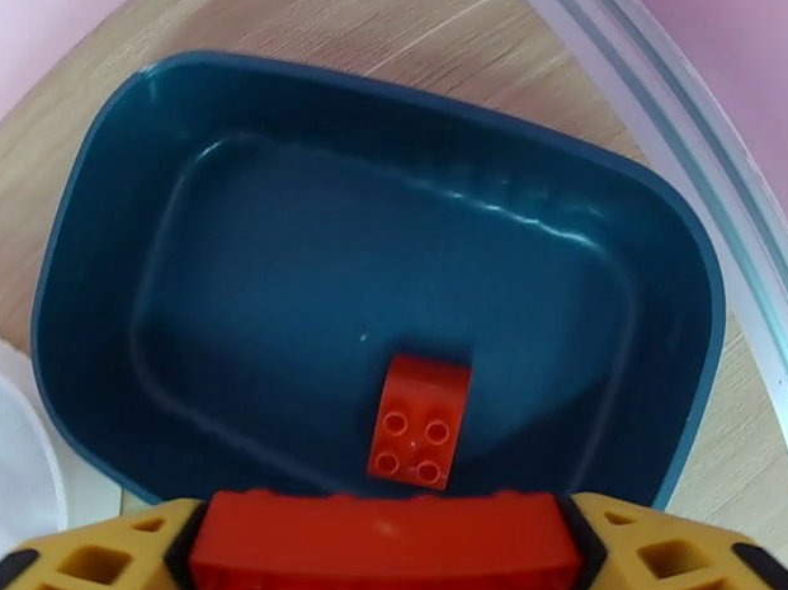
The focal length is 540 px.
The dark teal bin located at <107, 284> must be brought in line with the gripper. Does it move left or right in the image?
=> right
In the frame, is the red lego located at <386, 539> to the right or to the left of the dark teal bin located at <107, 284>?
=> right
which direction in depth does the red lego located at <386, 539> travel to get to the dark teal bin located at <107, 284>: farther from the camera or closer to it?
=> farther
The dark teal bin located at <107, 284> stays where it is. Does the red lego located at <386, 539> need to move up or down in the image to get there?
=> up
